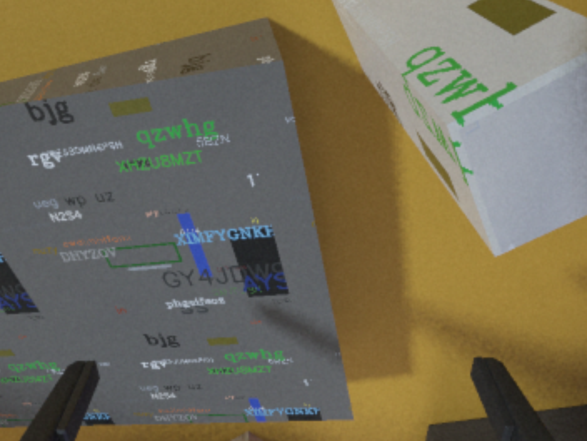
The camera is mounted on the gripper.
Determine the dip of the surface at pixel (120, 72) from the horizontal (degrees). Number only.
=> 90
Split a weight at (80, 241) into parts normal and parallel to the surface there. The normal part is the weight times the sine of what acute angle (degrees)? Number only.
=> 77
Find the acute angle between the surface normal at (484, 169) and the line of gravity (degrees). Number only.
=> 0
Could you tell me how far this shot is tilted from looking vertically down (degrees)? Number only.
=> 34
